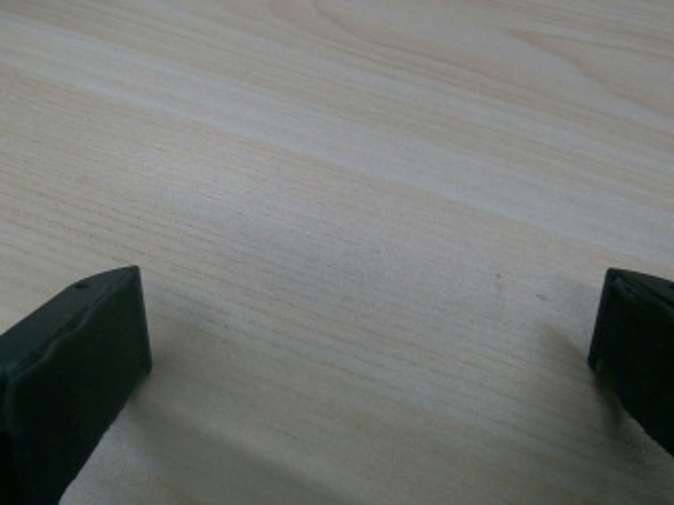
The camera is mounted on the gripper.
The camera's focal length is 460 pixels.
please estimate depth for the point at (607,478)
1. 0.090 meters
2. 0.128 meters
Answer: 1. 0.090 meters
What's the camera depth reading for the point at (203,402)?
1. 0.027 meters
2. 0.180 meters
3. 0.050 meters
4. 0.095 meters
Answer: 4. 0.095 meters
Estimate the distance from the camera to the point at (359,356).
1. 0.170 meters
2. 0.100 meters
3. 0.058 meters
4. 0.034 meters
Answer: 2. 0.100 meters
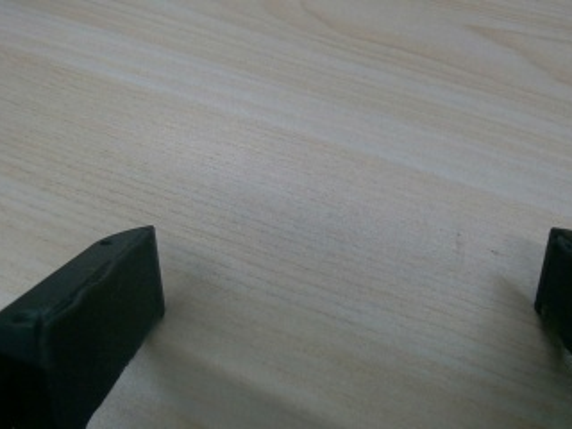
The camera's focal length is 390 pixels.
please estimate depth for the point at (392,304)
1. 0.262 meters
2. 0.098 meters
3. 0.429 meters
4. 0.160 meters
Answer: 2. 0.098 meters
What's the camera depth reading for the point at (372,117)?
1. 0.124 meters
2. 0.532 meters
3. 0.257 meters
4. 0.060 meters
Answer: 1. 0.124 meters
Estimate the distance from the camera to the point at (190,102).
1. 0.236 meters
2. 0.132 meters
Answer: 2. 0.132 meters
